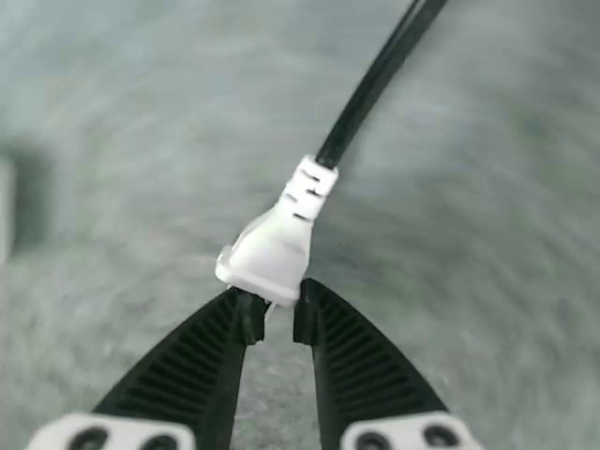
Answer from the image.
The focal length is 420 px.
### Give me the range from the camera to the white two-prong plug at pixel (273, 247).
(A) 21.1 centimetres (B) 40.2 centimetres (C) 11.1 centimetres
C

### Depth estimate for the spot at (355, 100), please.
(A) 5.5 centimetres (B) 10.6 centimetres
B

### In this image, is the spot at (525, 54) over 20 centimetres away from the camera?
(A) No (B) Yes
A

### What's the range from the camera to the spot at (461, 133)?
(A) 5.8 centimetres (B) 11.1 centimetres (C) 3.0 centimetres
B

